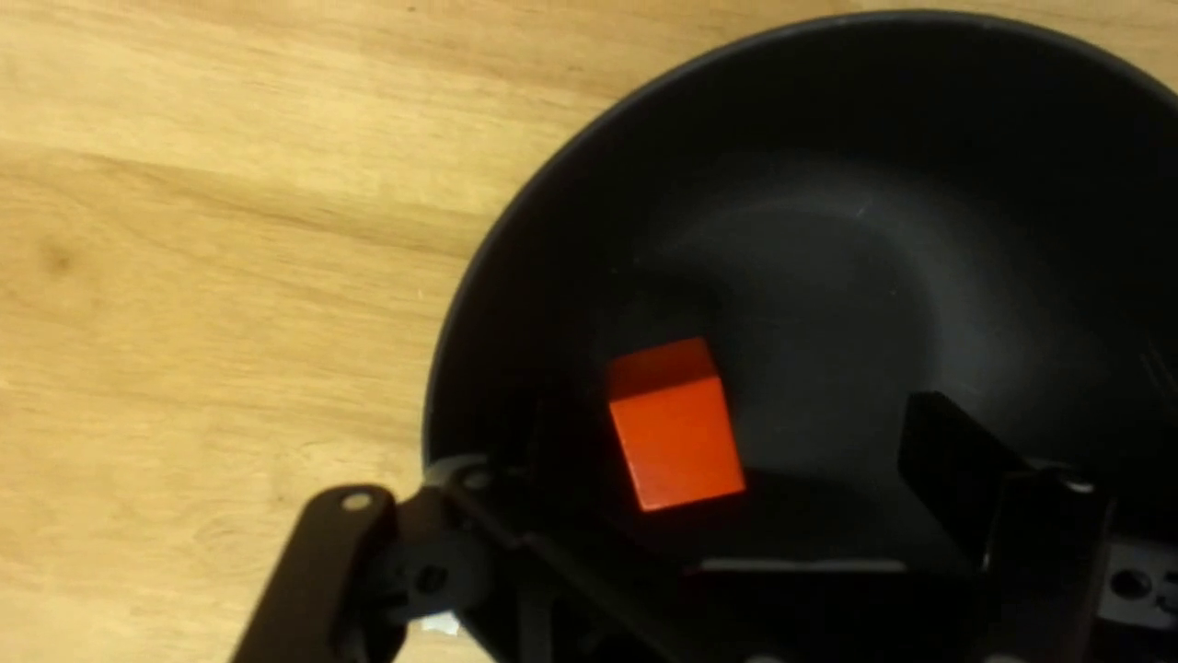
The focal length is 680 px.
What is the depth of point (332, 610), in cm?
8.5
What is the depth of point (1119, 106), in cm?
11.7
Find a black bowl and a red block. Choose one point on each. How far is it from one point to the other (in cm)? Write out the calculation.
Black bowl: pixel (801, 275), depth ≈ 18.6 cm
Red block: pixel (679, 441), depth ≈ 16.7 cm
Gap across the image ≈ 5.6 cm
Depth gap = 18.6 − 16.7 = 1.9 cm
Total distance = √(gap across the image² + depth gap²) = √(5.6² + 1.9²) = 5.9 cm
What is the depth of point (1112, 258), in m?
0.151
